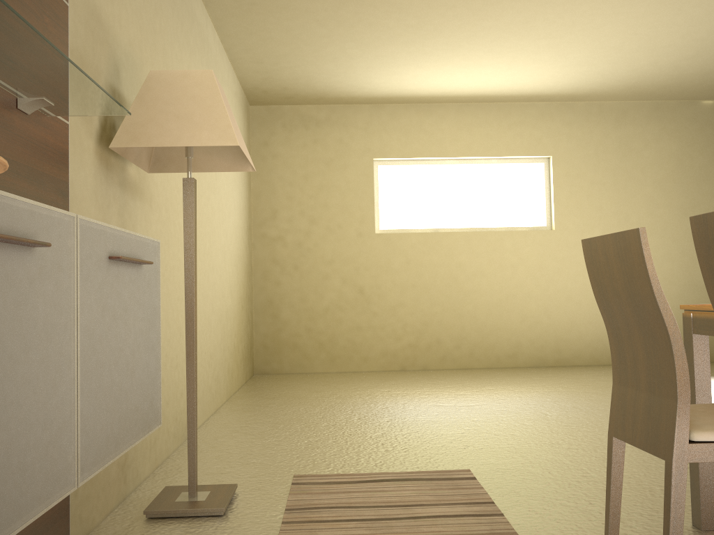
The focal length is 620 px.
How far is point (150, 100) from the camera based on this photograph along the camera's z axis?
2.45 metres

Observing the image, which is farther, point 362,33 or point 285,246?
point 285,246

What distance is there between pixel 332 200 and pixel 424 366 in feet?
6.93

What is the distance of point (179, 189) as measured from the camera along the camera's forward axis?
3.69m

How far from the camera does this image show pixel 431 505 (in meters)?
2.48

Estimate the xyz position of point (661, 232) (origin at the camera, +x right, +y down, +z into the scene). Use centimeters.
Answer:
(345, -40, 700)

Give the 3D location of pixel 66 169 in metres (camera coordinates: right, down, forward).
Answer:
(-0.96, -0.32, 2.04)

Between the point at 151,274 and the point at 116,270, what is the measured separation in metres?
0.29

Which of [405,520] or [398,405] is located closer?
[405,520]

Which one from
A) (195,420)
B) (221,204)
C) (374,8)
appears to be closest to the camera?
(195,420)

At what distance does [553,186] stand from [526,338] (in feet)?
5.71

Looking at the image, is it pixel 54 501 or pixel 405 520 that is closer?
pixel 54 501

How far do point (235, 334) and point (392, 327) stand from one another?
1.95 metres

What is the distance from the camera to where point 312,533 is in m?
2.21

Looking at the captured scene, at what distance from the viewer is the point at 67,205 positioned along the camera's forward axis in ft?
6.71

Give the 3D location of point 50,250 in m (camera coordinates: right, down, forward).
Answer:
(-0.58, -0.03, 1.17)

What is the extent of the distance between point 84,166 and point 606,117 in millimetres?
6267

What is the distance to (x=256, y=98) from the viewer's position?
667 centimetres

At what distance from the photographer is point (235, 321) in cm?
561

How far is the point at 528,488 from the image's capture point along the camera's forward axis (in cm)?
267

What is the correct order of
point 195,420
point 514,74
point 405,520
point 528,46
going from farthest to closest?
point 514,74, point 528,46, point 195,420, point 405,520

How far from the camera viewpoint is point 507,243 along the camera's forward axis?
22.8ft

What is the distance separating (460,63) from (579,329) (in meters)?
3.22
